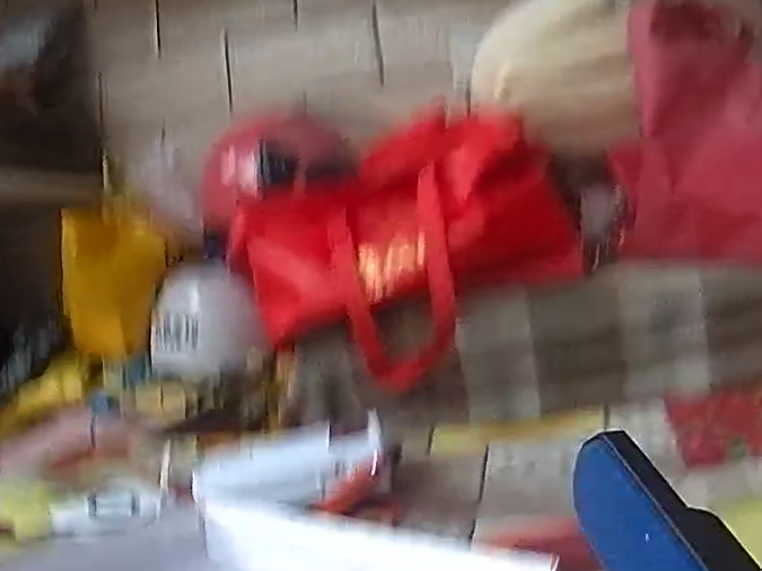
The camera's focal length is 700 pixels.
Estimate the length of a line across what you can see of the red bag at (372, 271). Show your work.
Real size ≈ 37.4 cm
Endpoints: (266, 324), (552, 184)
Apparent size = √((552 - 266)² + (324 - 184)²) = 318 px
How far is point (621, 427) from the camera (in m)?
0.493
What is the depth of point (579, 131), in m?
0.834
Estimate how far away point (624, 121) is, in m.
0.802
